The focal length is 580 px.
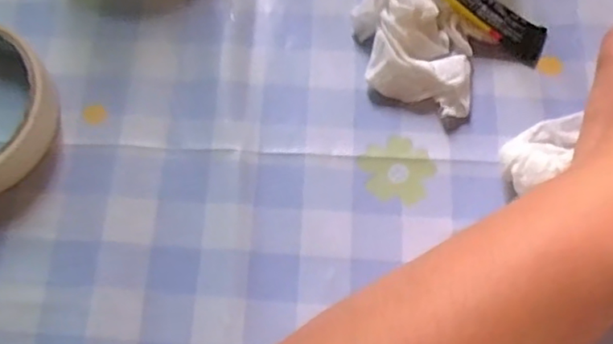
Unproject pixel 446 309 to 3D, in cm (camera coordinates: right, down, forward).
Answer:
(4.3, 4.3, 17.9)

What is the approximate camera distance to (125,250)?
0.242 m

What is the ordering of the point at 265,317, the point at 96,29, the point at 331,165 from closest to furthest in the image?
the point at 265,317 → the point at 331,165 → the point at 96,29

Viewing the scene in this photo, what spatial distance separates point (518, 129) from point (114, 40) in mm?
198

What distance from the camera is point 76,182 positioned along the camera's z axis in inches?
9.98

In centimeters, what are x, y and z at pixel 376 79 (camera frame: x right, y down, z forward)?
(3.2, -4.2, 27.2)

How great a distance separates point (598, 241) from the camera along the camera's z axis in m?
0.182

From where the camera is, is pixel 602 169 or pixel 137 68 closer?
pixel 602 169

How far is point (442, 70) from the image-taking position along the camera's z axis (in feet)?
0.873

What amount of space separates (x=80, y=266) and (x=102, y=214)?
0.024 metres

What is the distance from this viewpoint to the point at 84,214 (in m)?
0.247

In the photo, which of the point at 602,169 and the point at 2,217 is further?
the point at 2,217

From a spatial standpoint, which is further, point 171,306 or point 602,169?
point 171,306

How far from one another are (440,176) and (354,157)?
39 mm

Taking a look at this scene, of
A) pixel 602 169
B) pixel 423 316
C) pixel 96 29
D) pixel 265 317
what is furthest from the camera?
pixel 96 29

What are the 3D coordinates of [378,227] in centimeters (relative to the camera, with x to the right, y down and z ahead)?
(3.1, 2.4, 24.9)

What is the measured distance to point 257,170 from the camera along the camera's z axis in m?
0.259

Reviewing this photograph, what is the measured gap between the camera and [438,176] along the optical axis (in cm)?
25.9

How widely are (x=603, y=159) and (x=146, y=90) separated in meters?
0.196

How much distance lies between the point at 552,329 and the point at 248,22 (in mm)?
197

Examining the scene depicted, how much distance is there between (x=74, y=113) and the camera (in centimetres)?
26.9

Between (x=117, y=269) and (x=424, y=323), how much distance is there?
131 millimetres

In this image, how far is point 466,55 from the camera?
0.914ft
